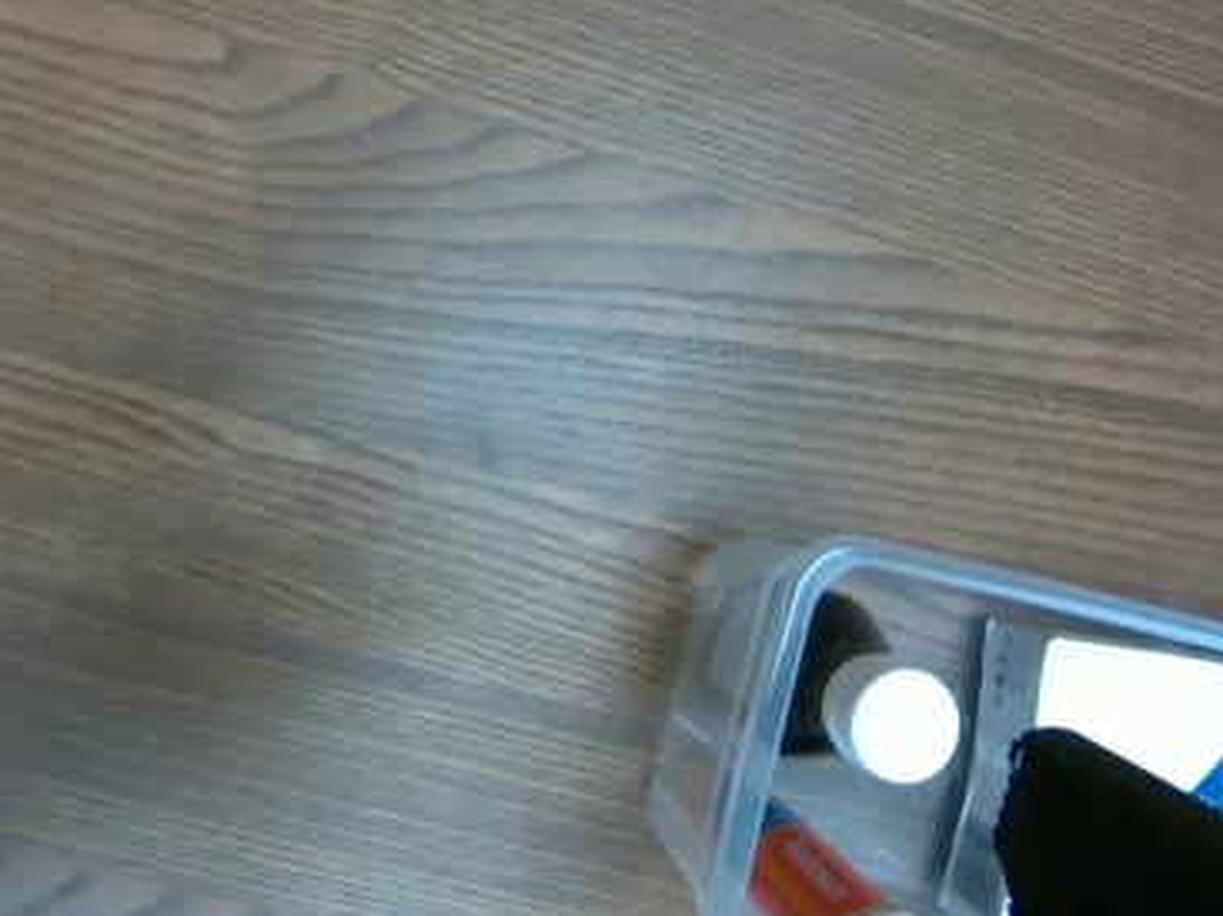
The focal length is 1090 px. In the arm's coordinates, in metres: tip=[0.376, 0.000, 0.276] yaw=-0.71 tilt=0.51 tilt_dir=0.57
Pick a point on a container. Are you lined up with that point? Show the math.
Container: pixel (720, 787)
Where the gripper would land: (349, 509)
Error right in the picture ≈ 0.098 m
Error up in the picture ≈ -0.070 m
Picture right, in the arm's axes = (cos(yaw), sin(yaw)) = (cos(-0.71), sin(-0.71)) = (0.758, -0.652)
Picture up, in the arm's axes = (-sin(yaw), cos(yaw)) = (0.652, 0.758)
Move = error right · picture right + error up · picture up = 0.098 · (0.758, -0.652) + (-0.070) · (0.652, 0.758) = (0.029, -0.117) m
Goal = tip + move = (0.376, 0.000) + (0.029, -0.117) = (0.405, -0.117) m
Distance to move = √(0.029² + (-0.117)²) = 0.121 m
Lined up (within 0.02 m)? 0.121 ≥ 0.02, so no
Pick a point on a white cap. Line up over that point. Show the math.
White cap: pixel (890, 710)
Where the gripper would land: (349, 509)
Error right in the picture ≈ 0.134 m
Error up in the picture ≈ -0.043 m
Picture right, in the arm's axes = (cos(yaw), sin(yaw)) = (cos(-0.71), sin(-0.71)) = (0.758, -0.652)
Picture up, in the arm's axes = (-sin(yaw), cos(yaw)) = (0.652, 0.758)
Move = error right · picture right + error up · picture up = 0.134 · (0.758, -0.652) + (-0.043) · (0.652, 0.758) = (0.074, -0.120) m
Goal = tip + move = (0.376, 0.000) + (0.074, -0.120) = (0.450, -0.120) m
Distance to move = √(0.074² + (-0.120)²) = 0.141 m
Lined up before the move (within 0.02 m)? 0.141 ≥ 0.02, so no
